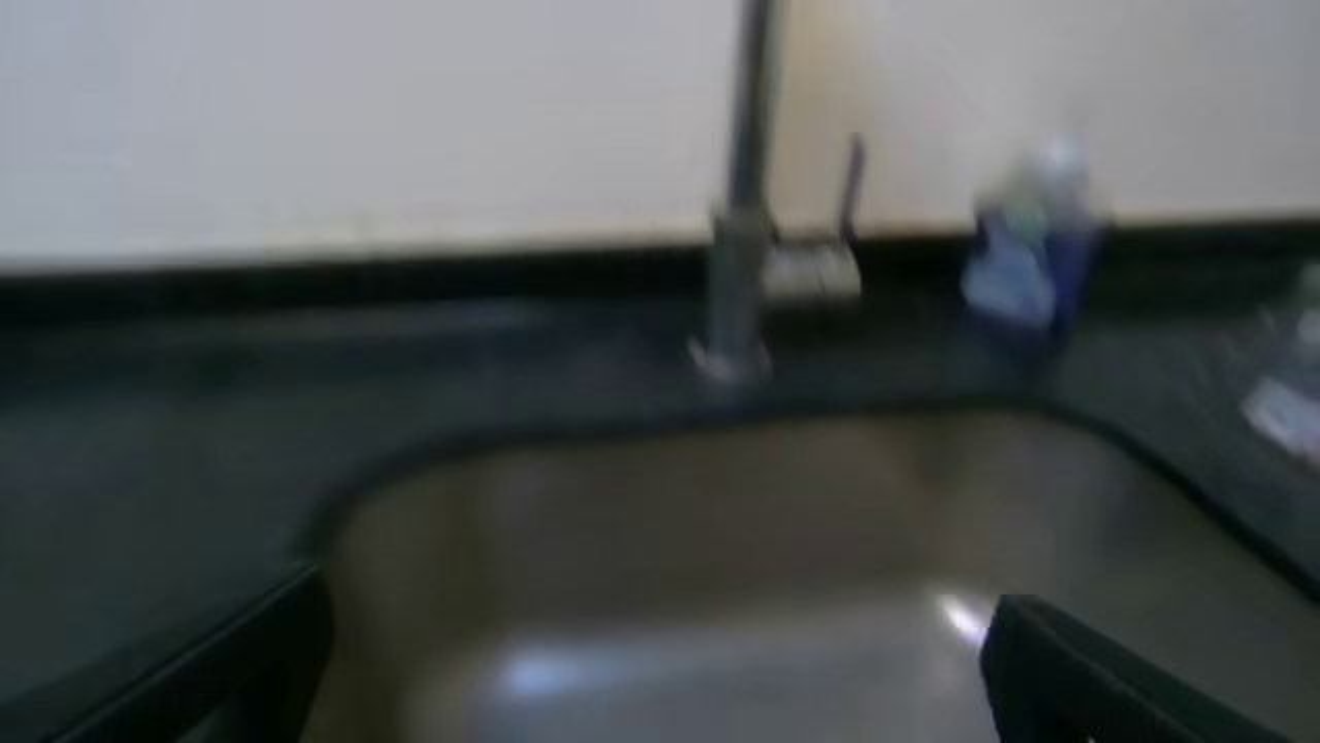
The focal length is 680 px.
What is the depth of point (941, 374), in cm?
42.2
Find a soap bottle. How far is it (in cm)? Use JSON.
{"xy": [1038, 213], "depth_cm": 42.9}
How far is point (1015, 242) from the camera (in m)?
0.444
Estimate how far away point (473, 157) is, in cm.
42.6
